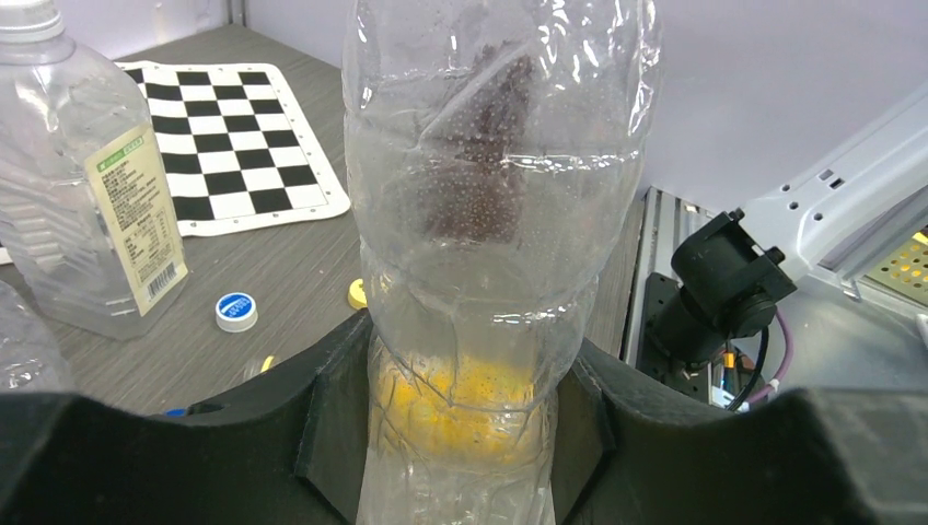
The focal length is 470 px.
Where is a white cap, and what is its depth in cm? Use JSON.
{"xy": [236, 306], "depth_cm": 37.7}
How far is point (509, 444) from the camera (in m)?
0.101
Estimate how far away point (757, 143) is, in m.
0.621
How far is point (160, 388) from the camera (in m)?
0.331
